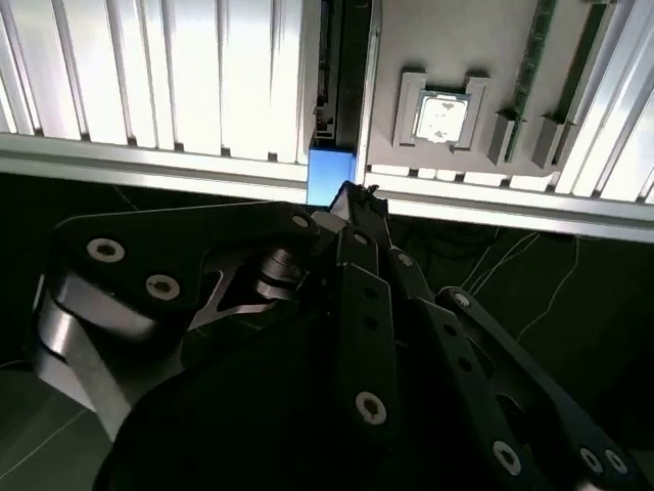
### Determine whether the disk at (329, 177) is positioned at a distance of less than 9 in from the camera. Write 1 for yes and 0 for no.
1

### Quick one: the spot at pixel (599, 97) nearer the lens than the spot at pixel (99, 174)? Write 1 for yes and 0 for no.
1

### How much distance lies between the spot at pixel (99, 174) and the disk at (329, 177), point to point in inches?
10.3 in

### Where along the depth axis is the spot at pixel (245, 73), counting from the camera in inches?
11.9 in

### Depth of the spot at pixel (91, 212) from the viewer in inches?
51.6 in

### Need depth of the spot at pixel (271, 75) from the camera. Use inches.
12.0 in

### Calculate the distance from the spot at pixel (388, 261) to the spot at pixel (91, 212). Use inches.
56.1 in

